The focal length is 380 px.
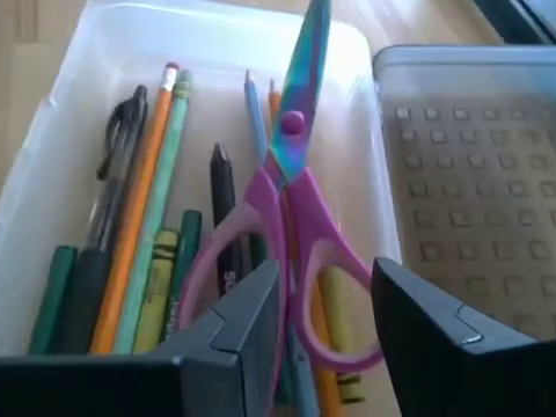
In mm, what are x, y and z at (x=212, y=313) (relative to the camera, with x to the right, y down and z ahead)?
(-12, 20, 72)

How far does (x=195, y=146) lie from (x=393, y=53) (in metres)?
0.131

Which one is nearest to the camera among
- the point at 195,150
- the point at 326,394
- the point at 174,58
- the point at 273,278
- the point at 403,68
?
the point at 273,278

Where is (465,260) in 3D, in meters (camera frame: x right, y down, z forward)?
(0.088, 0.024, 0.173)

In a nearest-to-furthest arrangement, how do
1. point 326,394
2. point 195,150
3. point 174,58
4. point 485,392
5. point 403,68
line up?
point 485,392 < point 326,394 < point 195,150 < point 174,58 < point 403,68

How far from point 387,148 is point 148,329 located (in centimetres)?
14.4

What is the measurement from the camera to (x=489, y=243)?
7.06 inches

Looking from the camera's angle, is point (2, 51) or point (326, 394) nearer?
point (326, 394)

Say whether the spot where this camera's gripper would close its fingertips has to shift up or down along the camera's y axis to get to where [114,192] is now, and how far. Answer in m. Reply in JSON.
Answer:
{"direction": "up", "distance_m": 0.025}

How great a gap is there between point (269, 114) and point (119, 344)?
0.127 meters

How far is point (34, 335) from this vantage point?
0.129 metres

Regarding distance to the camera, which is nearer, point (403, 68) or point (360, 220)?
point (360, 220)

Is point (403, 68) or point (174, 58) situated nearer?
point (174, 58)

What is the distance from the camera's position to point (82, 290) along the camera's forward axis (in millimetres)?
135

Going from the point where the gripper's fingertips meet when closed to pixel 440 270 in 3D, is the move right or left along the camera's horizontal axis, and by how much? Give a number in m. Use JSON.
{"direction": "right", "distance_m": 0.061}

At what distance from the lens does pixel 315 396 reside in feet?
0.421

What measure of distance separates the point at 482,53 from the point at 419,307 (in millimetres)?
214

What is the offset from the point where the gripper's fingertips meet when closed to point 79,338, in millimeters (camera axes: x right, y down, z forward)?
(-81, 25, 19)

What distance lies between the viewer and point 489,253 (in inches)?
6.96

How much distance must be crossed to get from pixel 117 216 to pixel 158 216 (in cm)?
1.6

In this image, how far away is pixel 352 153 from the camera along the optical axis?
0.617 ft

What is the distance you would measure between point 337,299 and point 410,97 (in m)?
0.137

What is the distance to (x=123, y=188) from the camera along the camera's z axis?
161 millimetres

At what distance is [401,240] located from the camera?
0.173 m

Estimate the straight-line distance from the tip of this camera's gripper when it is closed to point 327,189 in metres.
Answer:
0.074

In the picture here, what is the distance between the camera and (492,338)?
0.191 ft

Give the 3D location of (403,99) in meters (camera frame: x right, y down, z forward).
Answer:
(0.075, -0.065, 0.221)
